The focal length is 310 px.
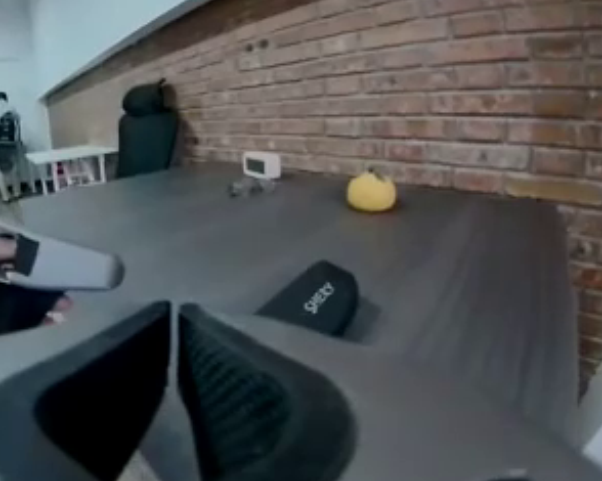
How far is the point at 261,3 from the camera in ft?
2.782

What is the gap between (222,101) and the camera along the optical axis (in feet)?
3.651

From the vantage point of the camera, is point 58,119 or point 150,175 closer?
point 150,175

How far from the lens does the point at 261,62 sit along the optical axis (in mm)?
950

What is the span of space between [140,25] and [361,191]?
126.9cm

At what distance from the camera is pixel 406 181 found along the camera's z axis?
84.6 cm

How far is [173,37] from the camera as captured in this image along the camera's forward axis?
114.9 centimetres

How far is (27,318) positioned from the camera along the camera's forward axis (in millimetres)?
129

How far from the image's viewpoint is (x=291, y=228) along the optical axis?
605 mm

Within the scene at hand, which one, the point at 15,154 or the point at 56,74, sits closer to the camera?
the point at 56,74

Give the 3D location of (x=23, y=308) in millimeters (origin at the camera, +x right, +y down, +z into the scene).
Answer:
(-143, 48, 126)

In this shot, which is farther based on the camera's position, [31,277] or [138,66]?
[138,66]

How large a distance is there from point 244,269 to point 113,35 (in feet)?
5.384

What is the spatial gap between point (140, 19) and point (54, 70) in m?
2.136

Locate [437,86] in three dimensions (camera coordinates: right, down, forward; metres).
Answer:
(0.350, -0.341, 0.710)

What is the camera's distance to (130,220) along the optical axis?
0.614 meters

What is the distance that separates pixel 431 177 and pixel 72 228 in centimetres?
86.6

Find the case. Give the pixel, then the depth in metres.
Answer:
[312,297], 0.305 metres
